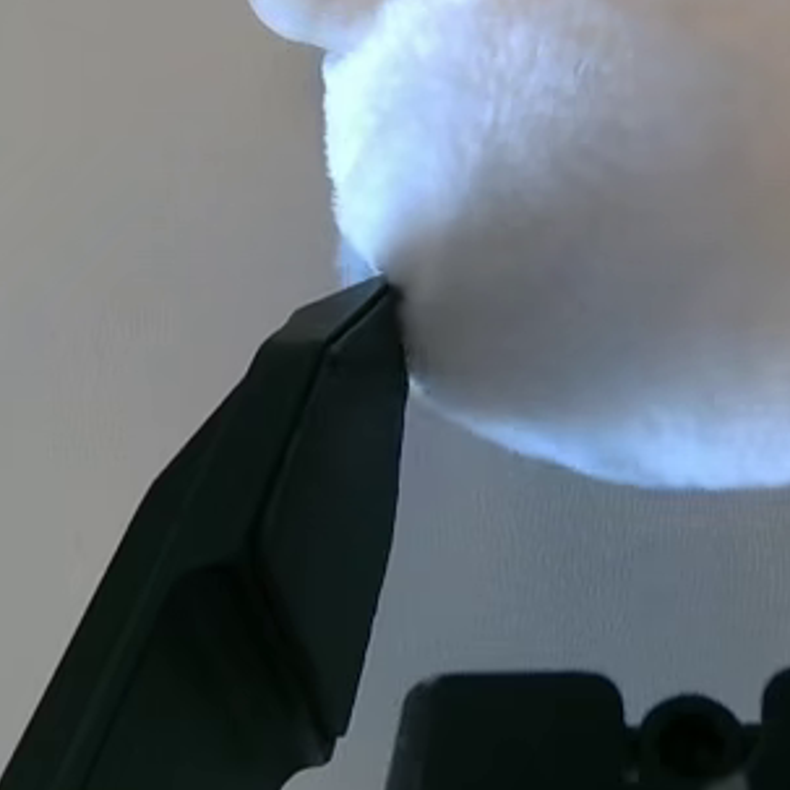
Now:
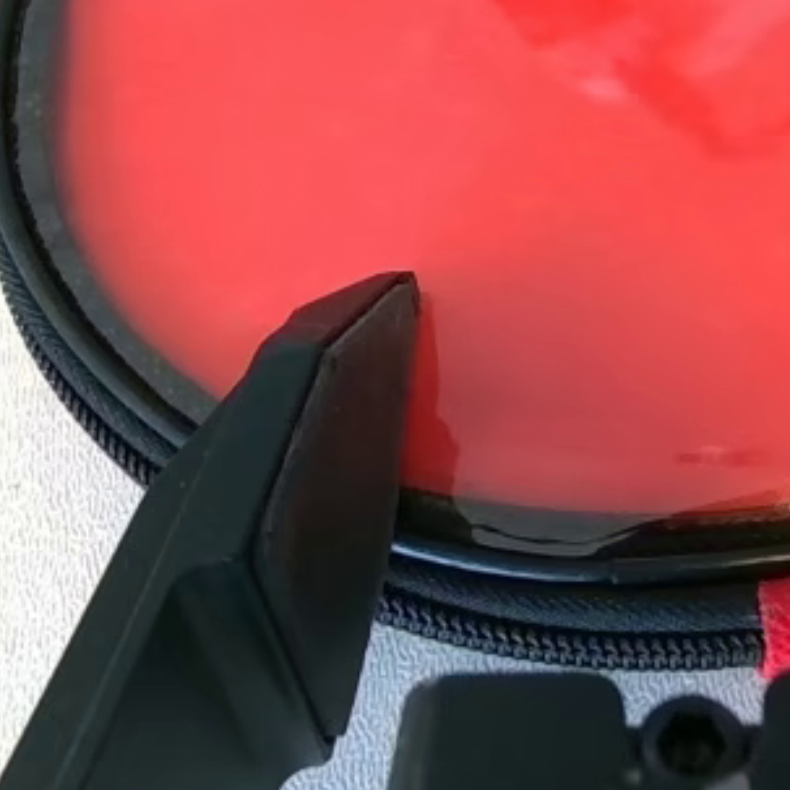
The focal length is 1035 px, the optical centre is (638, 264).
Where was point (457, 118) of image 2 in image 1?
out of view
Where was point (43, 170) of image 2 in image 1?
out of view
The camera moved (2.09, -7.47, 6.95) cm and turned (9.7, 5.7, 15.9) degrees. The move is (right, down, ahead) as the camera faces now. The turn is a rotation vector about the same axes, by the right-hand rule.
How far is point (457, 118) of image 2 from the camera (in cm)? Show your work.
Same point in image 1: out of view, so can't triangulate
Depth: about 14.1 cm
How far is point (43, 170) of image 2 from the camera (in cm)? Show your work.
Same point in image 1: out of view, so can't triangulate
Depth: about 13.8 cm
